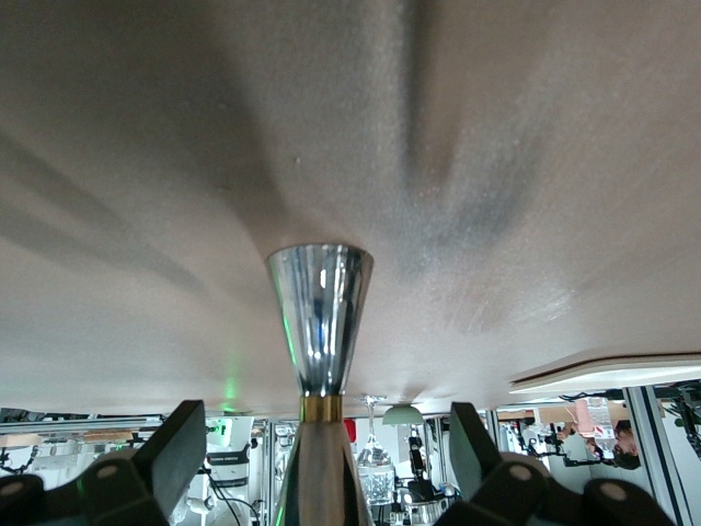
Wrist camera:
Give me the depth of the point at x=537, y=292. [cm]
20.5 centimetres
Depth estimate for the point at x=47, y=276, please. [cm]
15.8 centimetres
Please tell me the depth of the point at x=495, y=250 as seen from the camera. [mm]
153 millimetres
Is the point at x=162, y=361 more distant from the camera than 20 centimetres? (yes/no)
Yes
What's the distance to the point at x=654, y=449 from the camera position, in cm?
76.9 centimetres
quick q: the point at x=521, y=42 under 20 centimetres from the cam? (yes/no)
Yes
